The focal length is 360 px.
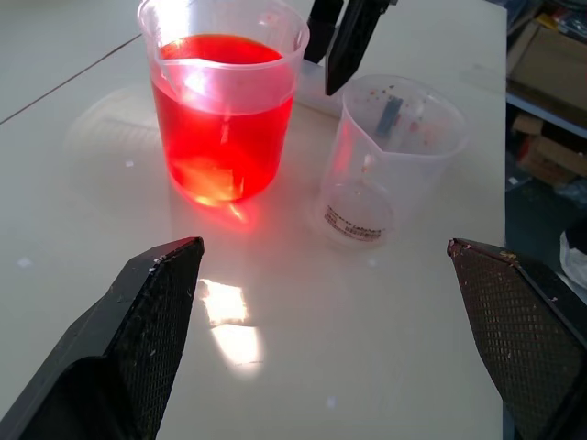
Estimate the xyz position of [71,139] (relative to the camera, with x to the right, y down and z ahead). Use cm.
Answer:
(-16.2, -6.0, 26.2)

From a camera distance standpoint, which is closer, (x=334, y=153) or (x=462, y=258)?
(x=462, y=258)

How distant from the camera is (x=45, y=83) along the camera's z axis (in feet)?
0.962

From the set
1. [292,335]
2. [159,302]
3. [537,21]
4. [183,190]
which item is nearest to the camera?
[159,302]

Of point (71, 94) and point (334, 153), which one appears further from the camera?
point (71, 94)

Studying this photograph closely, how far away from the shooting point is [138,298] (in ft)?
0.214

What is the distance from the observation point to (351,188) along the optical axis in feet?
0.720

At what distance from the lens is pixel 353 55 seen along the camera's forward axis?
0.831 feet

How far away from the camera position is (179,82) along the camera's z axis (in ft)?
0.617

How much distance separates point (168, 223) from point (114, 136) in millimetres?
93

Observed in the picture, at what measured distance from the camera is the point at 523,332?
7.1cm

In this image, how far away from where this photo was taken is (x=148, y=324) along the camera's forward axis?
2.62 inches

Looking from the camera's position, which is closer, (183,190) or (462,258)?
(462,258)

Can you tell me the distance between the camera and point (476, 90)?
41.7cm

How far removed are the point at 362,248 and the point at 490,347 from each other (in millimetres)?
169

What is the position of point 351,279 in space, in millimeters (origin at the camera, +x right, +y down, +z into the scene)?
(38, 37, 234)

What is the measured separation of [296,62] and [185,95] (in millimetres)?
64

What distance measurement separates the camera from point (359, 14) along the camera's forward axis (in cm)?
23.5

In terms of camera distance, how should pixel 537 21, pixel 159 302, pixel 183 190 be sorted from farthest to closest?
pixel 537 21, pixel 183 190, pixel 159 302

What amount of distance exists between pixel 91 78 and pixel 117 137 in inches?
3.20

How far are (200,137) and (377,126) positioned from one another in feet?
0.382

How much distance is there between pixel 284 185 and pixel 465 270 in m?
0.193

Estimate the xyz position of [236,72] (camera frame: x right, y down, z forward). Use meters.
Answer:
(-0.029, -0.075, 0.181)
